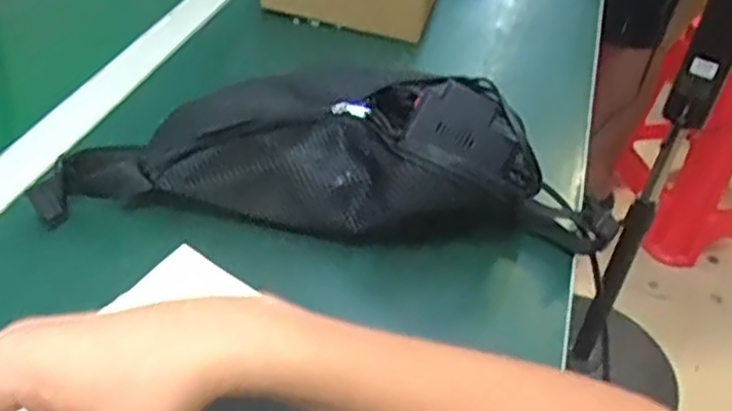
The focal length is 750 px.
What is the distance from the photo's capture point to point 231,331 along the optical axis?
12.39 inches

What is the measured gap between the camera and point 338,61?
2.321 ft

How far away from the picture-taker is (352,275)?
1.771 feet

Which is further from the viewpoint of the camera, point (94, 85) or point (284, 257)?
point (94, 85)

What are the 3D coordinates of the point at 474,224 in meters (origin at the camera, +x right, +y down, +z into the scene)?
(0.076, 0.013, 0.524)

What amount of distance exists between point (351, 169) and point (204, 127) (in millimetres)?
114

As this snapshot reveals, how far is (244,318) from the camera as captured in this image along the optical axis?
323mm

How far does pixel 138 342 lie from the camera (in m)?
0.30

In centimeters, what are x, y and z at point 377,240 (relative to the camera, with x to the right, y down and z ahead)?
(0.8, 2.5, 53.4)

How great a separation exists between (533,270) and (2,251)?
14.38 inches

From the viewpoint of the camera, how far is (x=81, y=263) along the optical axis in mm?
506

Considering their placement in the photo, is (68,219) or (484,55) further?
(484,55)

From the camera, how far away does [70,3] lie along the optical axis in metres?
1.13

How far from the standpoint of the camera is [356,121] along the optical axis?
51.5 cm

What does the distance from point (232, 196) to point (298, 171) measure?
0.168 feet

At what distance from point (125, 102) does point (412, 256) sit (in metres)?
0.29

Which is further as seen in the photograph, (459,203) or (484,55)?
(484,55)

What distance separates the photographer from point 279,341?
1.038ft

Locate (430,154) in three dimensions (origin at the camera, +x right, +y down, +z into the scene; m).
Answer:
(0.042, -0.033, 0.485)

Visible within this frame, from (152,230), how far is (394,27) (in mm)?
349

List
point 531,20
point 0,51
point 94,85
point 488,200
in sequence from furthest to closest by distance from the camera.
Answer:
point 0,51, point 531,20, point 94,85, point 488,200

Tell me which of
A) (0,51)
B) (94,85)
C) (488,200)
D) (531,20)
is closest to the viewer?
(488,200)

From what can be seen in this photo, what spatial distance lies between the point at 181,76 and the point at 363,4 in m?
0.19
